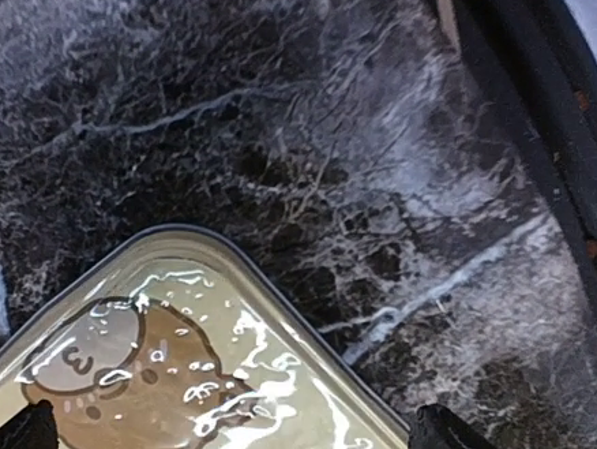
Q1. I want to know how far pixel (x=25, y=12) is from the camera. Tell me briefly.
A1. 10.0 cm from the camera.

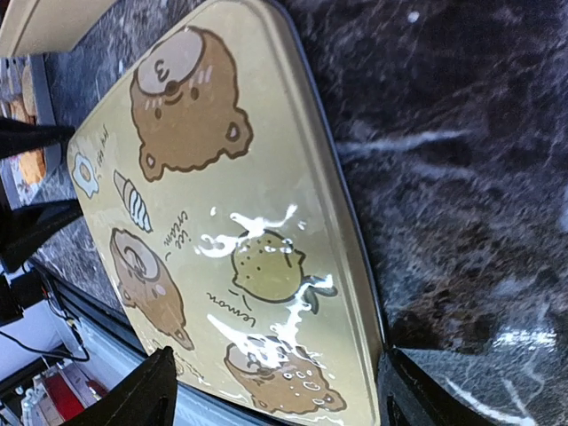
Q2. I want to know how far pixel (x=68, y=240) is from the camera. Tell me briefly.
A2. 26.4 cm from the camera.

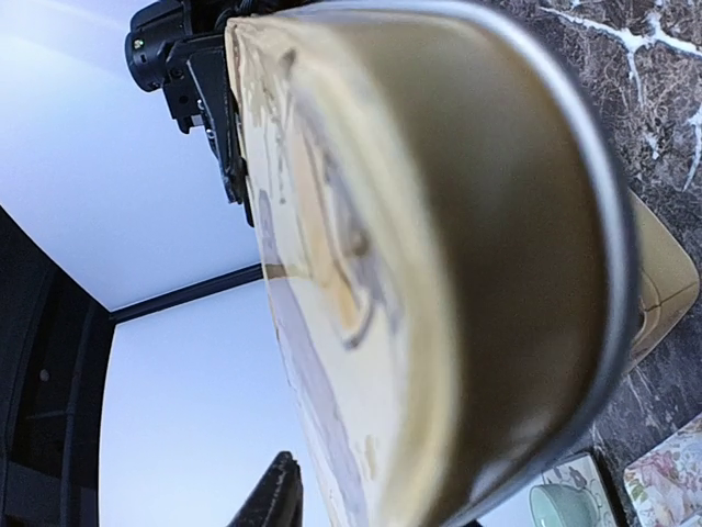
Q3. I want to know how far pixel (x=197, y=394) is from the camera. Tell me briefly.
A3. 77.8 cm from the camera.

